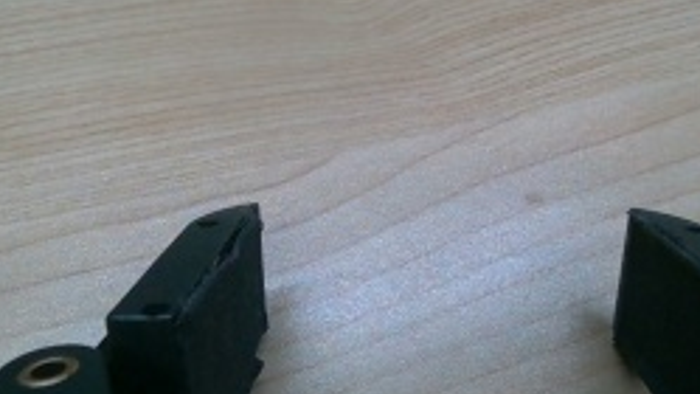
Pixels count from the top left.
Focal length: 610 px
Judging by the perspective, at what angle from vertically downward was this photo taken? 31 deg.
